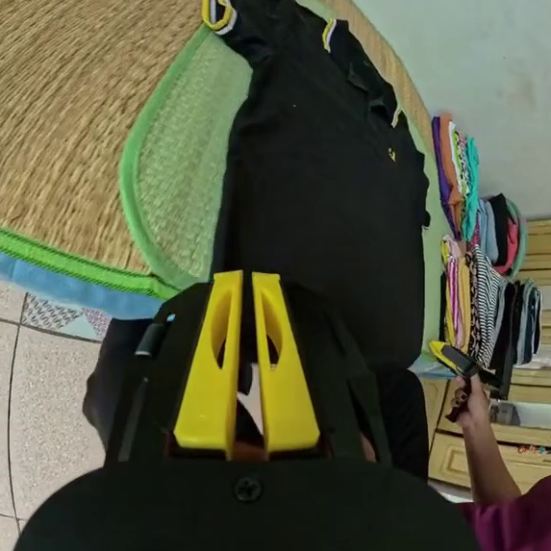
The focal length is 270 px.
(1) Range to the point at 225,178? A rough figure will do.
Solution: 314mm
(2) Please verify whether the lens is less than 1000mm from the point at 394,237.
Solution: Yes
(3) is the point at 322,275 more distant from the lens than the point at 351,183
Solution: No
(4) Estimate the true distance between the point at 322,275 and the point at 447,434. A rough figure will do.
Solution: 2328mm
(5) What's the camera depth reading for the point at 440,224? A rough figure will do.
Solution: 1116mm
(6) How far from the camera would you say the point at 447,434 is? A rough figure will do.
Solution: 1782mm
(7) What is the depth value of the point at 424,85? A rough figure will do.
Solution: 1055mm
